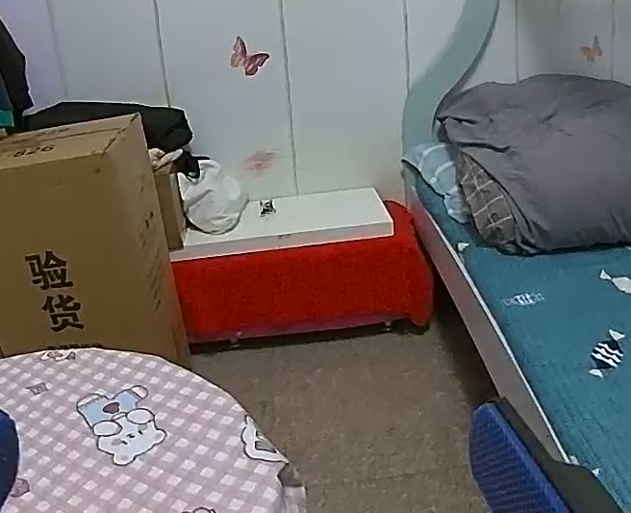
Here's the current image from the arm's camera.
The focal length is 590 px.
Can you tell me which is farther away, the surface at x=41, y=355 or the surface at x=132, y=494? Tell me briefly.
I think the surface at x=41, y=355.
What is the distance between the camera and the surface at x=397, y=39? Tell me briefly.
Looks like 1.85 m.
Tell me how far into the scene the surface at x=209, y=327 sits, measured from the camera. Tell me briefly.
Its depth is about 1.83 m.
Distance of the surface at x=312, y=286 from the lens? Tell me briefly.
Depth: 1.80 m.
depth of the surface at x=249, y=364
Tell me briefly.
1.86 m from the camera.
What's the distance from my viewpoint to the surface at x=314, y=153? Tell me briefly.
Estimated at 2.01 m.
